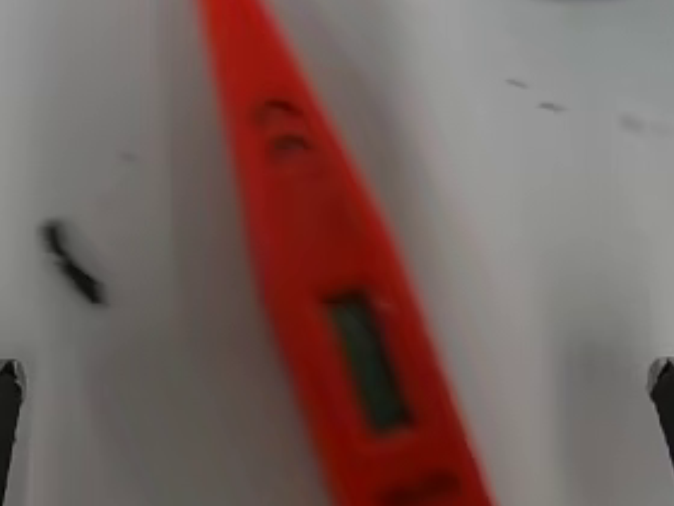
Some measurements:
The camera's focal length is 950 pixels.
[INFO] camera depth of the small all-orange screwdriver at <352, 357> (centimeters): 10.5
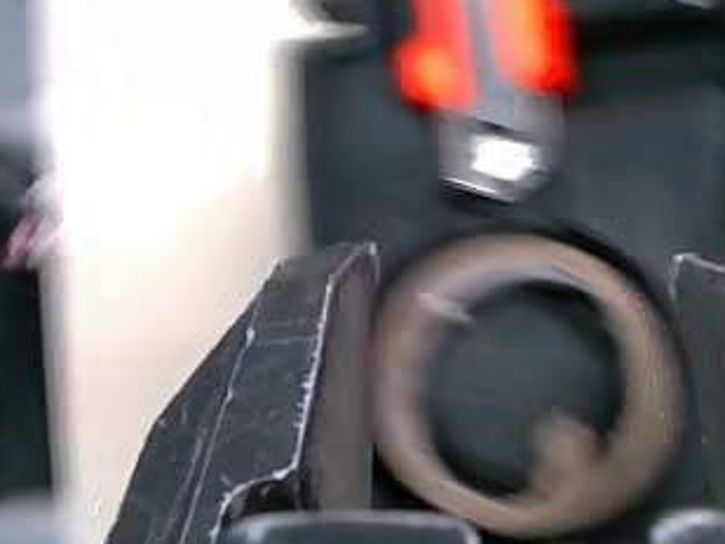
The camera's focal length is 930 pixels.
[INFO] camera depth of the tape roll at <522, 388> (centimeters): 15.9
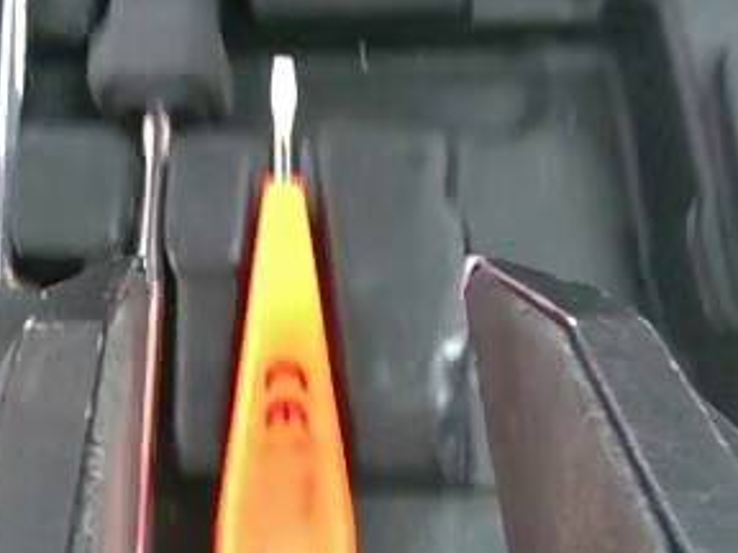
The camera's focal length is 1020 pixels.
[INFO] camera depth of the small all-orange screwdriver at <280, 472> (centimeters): 12.8
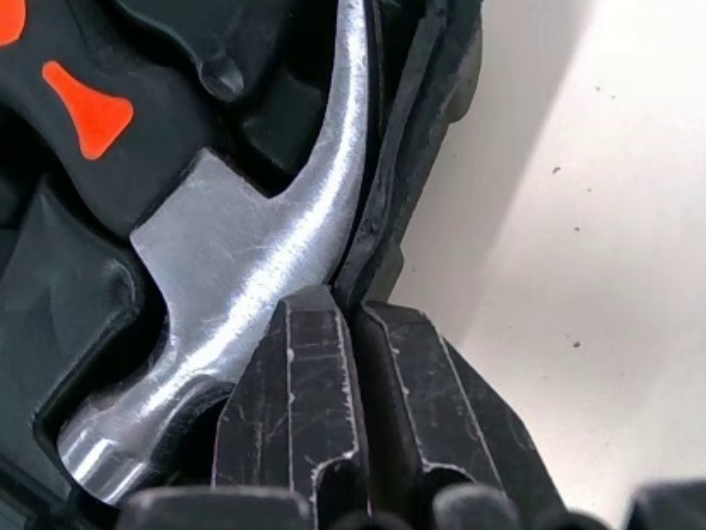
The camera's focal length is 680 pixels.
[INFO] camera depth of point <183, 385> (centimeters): 11.2
